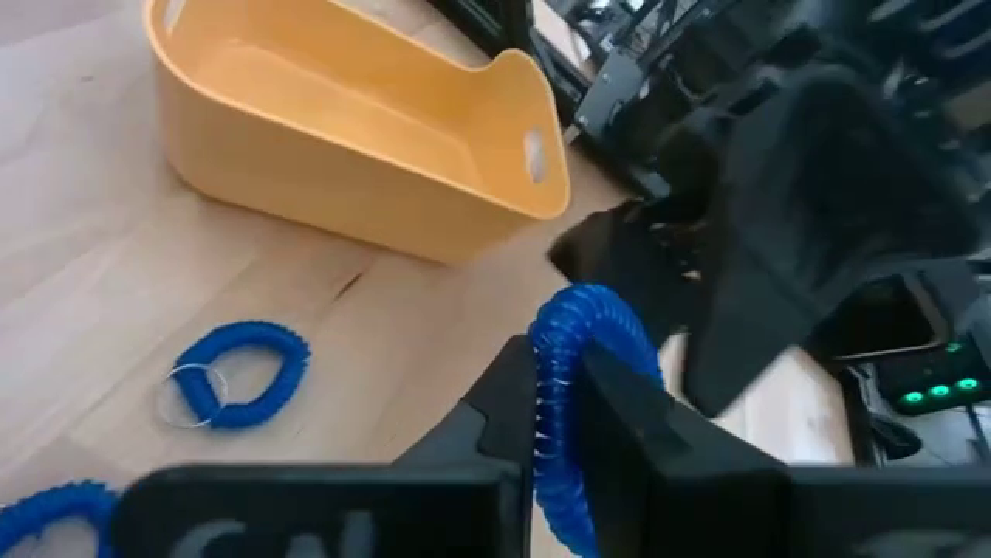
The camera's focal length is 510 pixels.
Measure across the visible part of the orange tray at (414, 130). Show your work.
True size ≈ 19.8 cm
Opposite edges: (158, 70), (568, 179)
Size in the image = √((568 - 158)² + (179 - 70)²) = 424 px
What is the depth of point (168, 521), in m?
0.04
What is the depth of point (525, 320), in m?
0.34
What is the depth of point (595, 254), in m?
0.18
